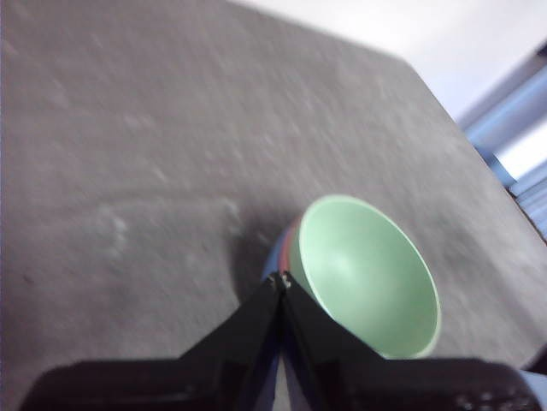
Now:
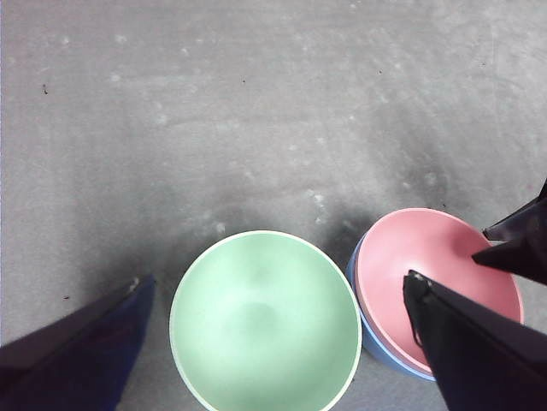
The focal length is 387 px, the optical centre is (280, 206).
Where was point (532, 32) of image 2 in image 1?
[412, 102]
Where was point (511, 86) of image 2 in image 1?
[397, 140]
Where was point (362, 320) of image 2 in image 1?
hidden
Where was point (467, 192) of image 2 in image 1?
hidden
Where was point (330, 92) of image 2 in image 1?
[247, 112]
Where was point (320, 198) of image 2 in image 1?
[235, 208]
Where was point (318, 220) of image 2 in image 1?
[232, 231]
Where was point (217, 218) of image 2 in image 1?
[119, 215]
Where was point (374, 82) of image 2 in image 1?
[288, 113]
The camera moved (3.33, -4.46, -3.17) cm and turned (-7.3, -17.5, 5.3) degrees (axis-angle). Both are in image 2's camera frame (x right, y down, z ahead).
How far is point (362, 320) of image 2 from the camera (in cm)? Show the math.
Match in image 1: hidden, so can't triangulate
Depth by eye: about 33.0 cm
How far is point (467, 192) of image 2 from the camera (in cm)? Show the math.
Match in image 1: hidden, so can't triangulate
Depth by eye: about 52.8 cm
